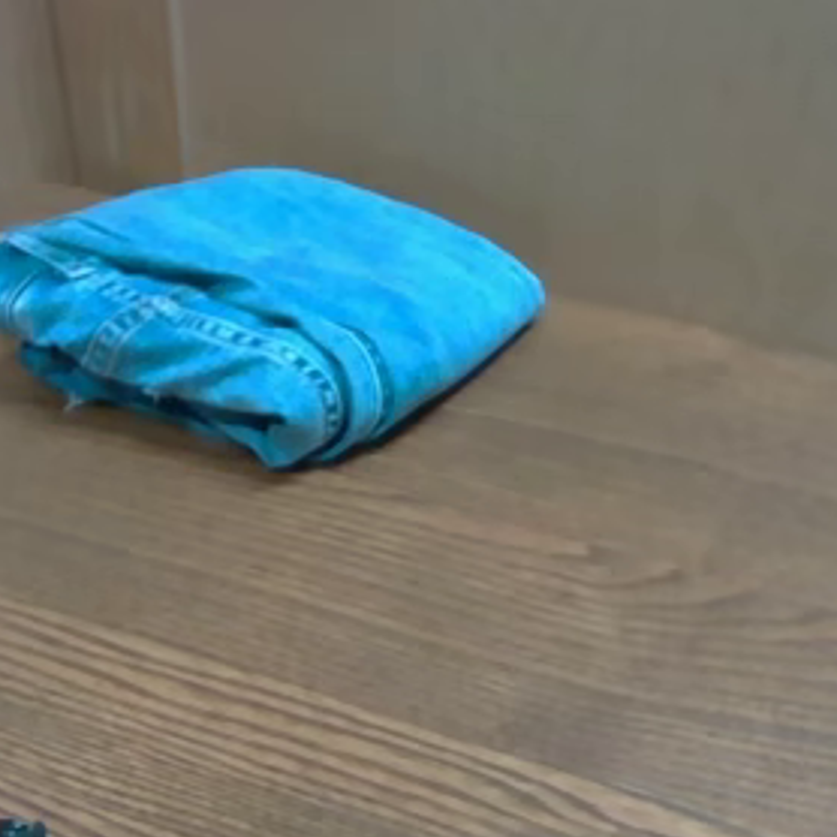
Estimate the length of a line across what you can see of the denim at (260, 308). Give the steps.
Physical span ≈ 21.4 cm
Opposite edges: (18, 228), (464, 376)
Apparent span = √((464 − 18)² + (376 − 228)²) = 470 px
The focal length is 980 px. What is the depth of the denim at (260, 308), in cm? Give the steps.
Depth = focal length × physical span / apparent span = 980 × 21.4 / 470 = 44.6 cm
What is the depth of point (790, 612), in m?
0.391
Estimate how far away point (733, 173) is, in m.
0.559
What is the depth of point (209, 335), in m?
0.407
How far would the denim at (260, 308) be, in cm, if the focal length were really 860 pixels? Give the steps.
Depth = focal length × physical span / apparent span = 860 × 21.4 / 470 = 39.2 cm
